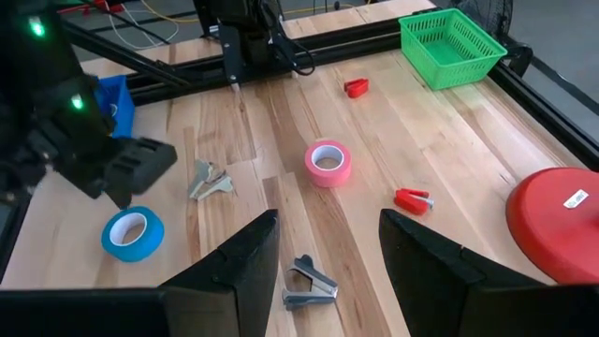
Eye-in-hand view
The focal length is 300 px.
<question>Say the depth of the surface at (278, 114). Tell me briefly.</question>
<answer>The surface at (278, 114) lies at roughly 19.3 in from the camera.</answer>
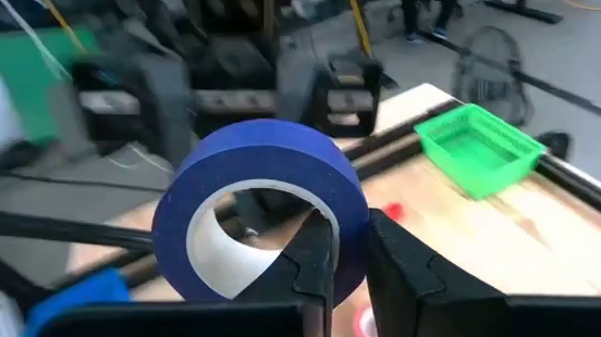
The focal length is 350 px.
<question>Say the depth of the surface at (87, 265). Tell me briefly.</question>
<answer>The surface at (87, 265) lies at roughly 22.9 in from the camera.</answer>
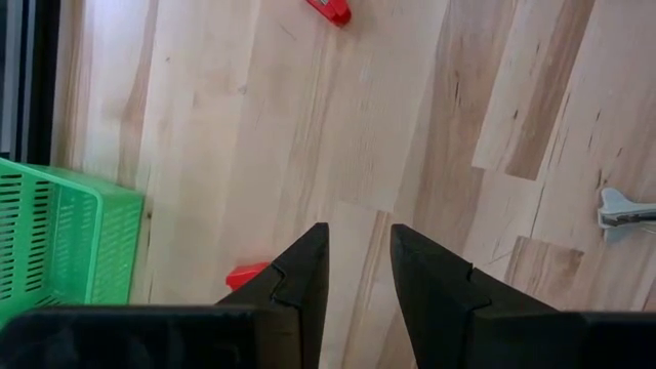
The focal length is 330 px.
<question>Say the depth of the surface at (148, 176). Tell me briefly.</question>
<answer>The surface at (148, 176) lies at roughly 11.5 in from the camera.</answer>
